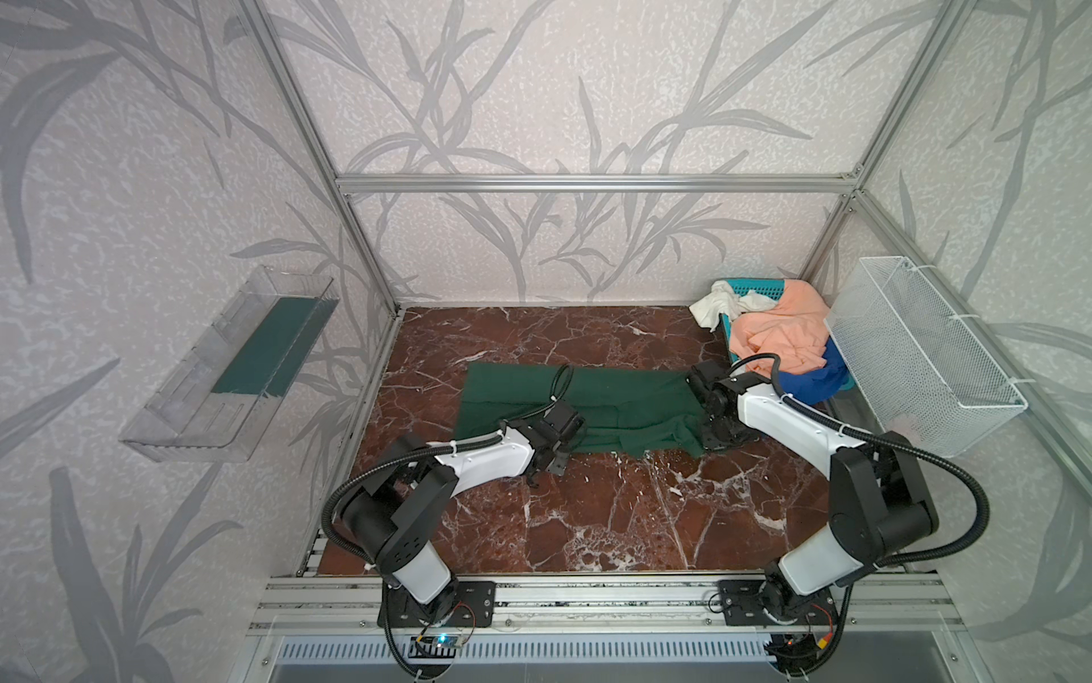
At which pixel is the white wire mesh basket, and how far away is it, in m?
(936, 380), 0.640 m
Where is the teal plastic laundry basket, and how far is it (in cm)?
(775, 287), 116.7 cm
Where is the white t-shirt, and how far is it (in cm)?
(721, 304), 109.4 cm
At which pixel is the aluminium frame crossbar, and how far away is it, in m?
(813, 184), 0.971 m
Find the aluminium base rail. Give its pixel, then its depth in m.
(554, 604), 0.762 m
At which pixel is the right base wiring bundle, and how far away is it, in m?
(805, 654), 0.714 m
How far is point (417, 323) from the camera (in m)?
1.210
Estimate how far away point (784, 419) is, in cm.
57.0
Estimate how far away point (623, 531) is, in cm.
83.5
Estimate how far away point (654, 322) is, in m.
1.215
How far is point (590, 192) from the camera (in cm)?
101.2
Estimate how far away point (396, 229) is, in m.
1.083
